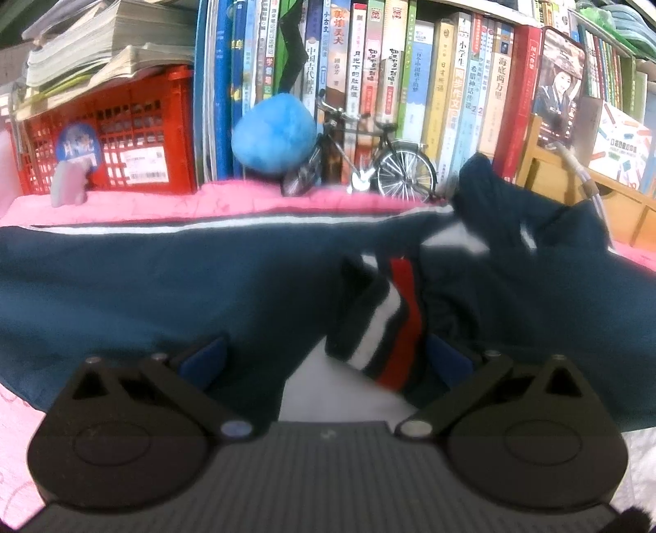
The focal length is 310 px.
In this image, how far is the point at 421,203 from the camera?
0.29m

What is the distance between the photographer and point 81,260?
186 mm

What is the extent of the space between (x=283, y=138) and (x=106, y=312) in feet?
0.61

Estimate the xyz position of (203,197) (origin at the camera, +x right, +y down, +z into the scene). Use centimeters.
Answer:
(-12.6, -6.9, 28.7)

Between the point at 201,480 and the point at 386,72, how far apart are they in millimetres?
342

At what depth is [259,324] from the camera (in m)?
0.15

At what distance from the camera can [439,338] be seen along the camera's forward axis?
0.384 feet

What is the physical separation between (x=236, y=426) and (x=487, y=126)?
14.24 inches

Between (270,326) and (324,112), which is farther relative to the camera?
(324,112)

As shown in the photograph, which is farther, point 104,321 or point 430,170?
point 430,170

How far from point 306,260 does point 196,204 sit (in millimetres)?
153

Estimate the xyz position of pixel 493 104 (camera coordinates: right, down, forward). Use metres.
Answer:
(0.185, -0.180, 0.272)

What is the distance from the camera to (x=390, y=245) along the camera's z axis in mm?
209

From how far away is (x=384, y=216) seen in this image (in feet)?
0.80

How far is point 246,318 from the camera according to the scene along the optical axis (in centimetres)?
15.2

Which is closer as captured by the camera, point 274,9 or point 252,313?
point 252,313

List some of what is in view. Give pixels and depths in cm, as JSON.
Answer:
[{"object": "red crate", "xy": [135, 135], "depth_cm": 26.8}, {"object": "pink mat", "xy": [246, 205], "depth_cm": 28.1}, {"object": "model bicycle", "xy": [369, 164], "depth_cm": 30.0}, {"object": "blue pompom", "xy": [275, 135], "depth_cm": 23.6}, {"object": "navy garment", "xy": [164, 287], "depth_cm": 16.9}]

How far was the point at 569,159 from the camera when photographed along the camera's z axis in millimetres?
252
